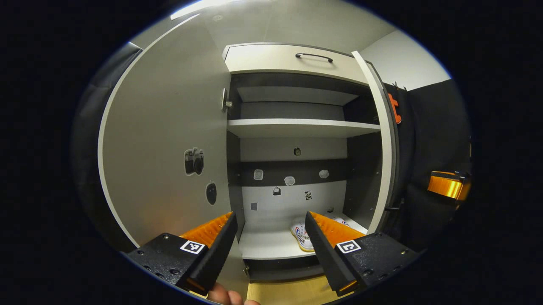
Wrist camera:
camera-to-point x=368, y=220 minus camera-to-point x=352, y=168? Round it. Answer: -16 cm
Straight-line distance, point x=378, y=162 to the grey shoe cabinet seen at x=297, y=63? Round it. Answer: 46 cm
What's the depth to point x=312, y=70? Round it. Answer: 29 cm
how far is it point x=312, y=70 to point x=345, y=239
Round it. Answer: 40 cm
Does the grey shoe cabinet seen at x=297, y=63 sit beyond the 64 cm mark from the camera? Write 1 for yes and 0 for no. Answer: 0
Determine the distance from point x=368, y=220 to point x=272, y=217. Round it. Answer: 43 cm
